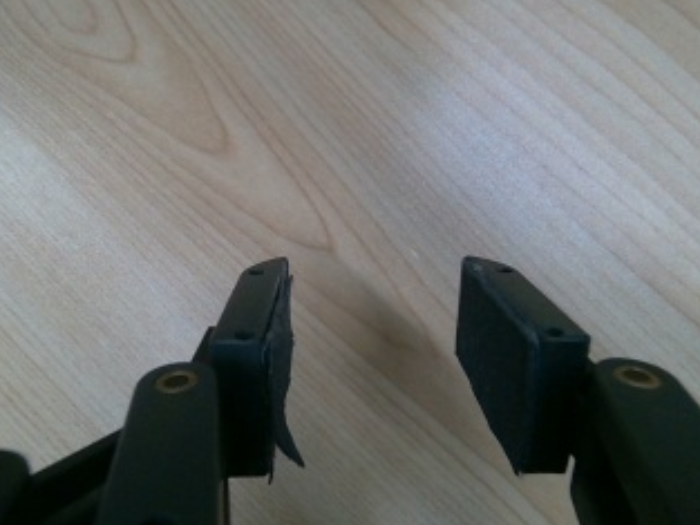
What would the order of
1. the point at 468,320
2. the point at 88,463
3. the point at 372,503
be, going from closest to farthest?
the point at 88,463
the point at 468,320
the point at 372,503

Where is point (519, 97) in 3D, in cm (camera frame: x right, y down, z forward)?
(4.8, -4.7, 13.8)

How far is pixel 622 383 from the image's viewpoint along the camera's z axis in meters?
0.066

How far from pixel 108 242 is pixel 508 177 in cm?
11.2

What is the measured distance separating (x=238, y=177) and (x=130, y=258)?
3.7 cm

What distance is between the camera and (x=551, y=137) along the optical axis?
13.8 centimetres

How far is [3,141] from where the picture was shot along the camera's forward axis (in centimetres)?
13.1

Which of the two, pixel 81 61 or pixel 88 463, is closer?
pixel 88 463

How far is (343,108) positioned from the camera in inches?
5.35

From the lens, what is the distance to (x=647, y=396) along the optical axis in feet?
0.209

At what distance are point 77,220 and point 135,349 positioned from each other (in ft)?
0.129

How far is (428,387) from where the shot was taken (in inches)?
5.25

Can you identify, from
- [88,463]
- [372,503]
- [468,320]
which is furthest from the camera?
[372,503]

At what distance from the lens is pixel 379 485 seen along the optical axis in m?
0.131

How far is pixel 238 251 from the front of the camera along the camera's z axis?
13.3 cm

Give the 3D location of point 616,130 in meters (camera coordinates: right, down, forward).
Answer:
(0.075, -0.037, 0.139)

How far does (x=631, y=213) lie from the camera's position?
0.138 metres

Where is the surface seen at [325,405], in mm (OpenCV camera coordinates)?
(-7, 39, 132)

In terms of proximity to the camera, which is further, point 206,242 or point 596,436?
point 206,242

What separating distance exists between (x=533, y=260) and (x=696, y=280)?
46 mm

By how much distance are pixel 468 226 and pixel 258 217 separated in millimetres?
58

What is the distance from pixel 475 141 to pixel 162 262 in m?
0.093
